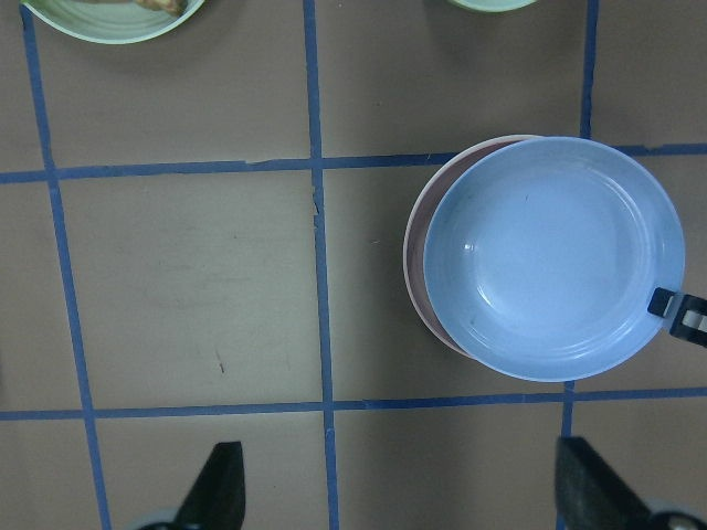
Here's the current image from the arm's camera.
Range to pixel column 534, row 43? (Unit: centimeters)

about 44.5 cm

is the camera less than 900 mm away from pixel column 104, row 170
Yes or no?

yes

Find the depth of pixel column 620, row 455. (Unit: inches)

about 21.0 in

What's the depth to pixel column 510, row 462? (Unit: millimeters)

about 534 mm

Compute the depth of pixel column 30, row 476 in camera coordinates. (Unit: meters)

about 0.533 m

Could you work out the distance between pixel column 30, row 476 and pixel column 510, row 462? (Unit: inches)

about 19.8 in

